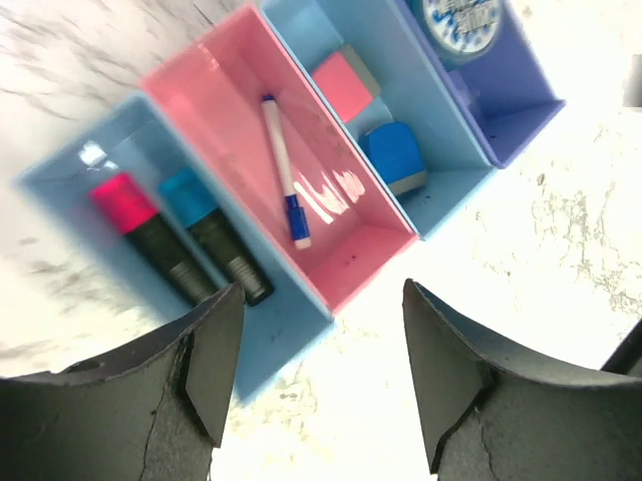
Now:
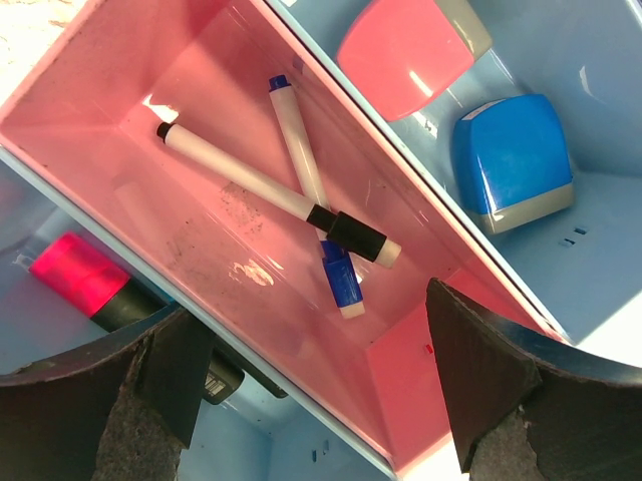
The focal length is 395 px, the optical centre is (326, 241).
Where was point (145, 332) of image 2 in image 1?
on the gripper
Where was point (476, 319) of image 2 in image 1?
on the gripper
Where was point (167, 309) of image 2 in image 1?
on the gripper
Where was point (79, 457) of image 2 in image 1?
on the gripper
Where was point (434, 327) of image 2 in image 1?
on the gripper
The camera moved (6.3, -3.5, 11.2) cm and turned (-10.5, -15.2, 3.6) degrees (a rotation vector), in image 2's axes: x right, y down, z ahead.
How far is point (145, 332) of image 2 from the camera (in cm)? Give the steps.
Match in image 1: it moves with the camera, so can't triangulate
Depth by eye: about 9.5 cm
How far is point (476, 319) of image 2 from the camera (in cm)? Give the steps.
Match in image 1: it moves with the camera, so can't triangulate
Depth by eye: about 10.3 cm
